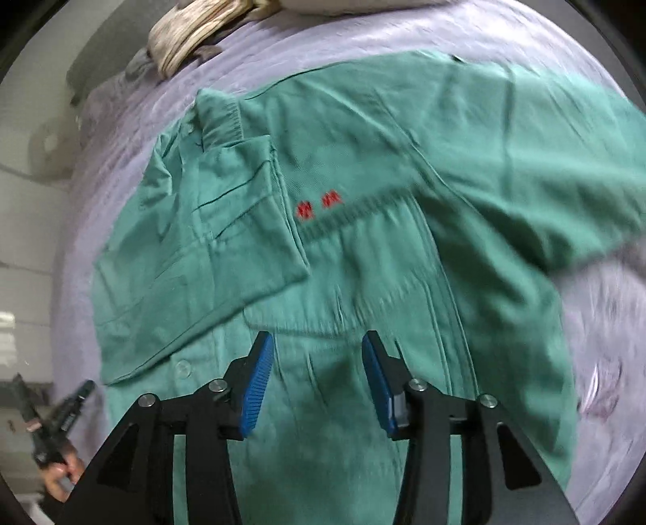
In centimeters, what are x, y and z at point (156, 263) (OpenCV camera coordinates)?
(-17.1, -1.1, 22.2)

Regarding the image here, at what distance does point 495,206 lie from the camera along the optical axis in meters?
0.111

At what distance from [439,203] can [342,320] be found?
0.089 meters

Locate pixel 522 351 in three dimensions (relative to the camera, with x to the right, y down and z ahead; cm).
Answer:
(10.9, 4.1, 9.6)

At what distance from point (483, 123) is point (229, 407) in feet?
0.691

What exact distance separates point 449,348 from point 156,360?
0.821ft

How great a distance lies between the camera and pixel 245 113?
0.203 m

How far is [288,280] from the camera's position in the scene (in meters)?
0.157

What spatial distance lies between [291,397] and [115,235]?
35.1 cm

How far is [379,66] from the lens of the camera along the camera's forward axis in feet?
0.506

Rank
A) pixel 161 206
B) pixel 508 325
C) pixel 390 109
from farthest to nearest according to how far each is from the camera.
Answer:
pixel 161 206
pixel 390 109
pixel 508 325

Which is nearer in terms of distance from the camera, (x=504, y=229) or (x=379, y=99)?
(x=504, y=229)

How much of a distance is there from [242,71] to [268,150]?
216 mm

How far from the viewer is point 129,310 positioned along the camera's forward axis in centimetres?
23.4

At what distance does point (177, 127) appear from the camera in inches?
10.06

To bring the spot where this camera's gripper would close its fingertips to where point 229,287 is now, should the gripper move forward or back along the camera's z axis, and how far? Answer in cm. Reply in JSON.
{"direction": "forward", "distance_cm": 4.6}

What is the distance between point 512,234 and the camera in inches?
4.25

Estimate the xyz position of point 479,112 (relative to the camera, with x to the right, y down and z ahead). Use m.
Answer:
(0.114, -0.115, 0.121)

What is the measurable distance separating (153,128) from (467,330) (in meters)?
0.545

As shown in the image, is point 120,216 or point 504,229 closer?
point 504,229

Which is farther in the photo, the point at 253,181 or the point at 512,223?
the point at 253,181

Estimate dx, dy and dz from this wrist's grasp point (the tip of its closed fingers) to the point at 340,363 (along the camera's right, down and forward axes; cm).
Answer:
(1.1, 1.5, 0.8)

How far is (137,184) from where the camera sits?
1.009 ft

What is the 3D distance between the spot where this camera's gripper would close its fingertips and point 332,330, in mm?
15

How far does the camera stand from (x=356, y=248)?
5.73 inches

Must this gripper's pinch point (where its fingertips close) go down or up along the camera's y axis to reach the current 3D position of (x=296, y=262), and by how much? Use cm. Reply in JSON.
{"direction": "up", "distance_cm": 4.4}

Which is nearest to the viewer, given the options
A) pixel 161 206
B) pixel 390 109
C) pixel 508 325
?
pixel 508 325
